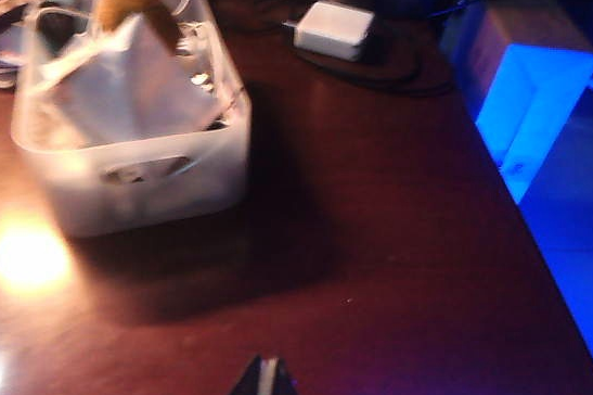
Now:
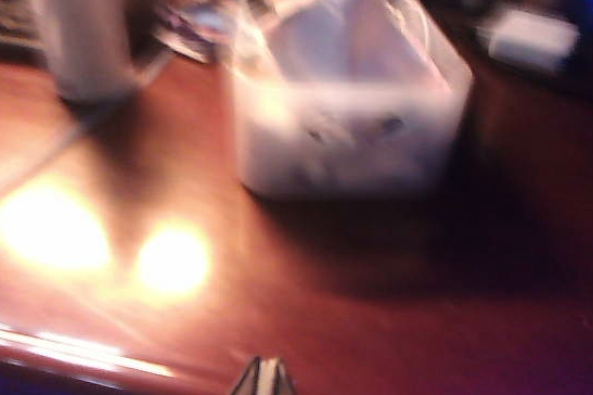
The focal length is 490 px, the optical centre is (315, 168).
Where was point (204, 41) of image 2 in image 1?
[6, 67]
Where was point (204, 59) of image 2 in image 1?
[9, 84]
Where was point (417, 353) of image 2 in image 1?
[216, 363]
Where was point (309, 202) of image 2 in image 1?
[123, 236]
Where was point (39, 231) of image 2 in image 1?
out of view
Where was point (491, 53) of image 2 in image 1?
[301, 48]
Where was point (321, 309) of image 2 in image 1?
[133, 342]
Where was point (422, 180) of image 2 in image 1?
[225, 200]
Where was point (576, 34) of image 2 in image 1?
[370, 26]
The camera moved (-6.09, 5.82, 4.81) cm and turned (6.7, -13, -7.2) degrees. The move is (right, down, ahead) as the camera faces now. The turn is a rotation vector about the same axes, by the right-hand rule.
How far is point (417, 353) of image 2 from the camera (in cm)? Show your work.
Same point in image 1: (216, 363)
Lens distortion: small
Corrected for the turn = (216, 363) rotated by (-6.7, 13, 7.2) degrees = (298, 419)
Disparity in x = 298 - 417 = -119 px
Pixels from centre = 298 - 315 = -17 px
Depth = (focal length × move right - pixels from centre × move ahead) / disparity = (490 × (-6.09) - (-17) × 4.81) / (-119) = (-2984.1 - (-81.77)) / (-119) = -2902.33 / (-119) = 24.4 cm
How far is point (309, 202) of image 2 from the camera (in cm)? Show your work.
Same point in image 1: (123, 236)
Lens distortion: small
Corrected for the turn = (123, 236) rotated by (-6.7, 13, 7.2) degrees = (230, 273)
Disparity in x = 230 - 309 = -79 px
Pixels from centre = 230 - 315 = -85 px
Depth = (focal length × move right - pixels from centre × move ahead) / disparity = (490 × (-6.09) - (-85) × 4.81) / (-79) = (-2984.1 - (-408.85)) / (-79) = -2575.25 / (-79) = 32.6 cm
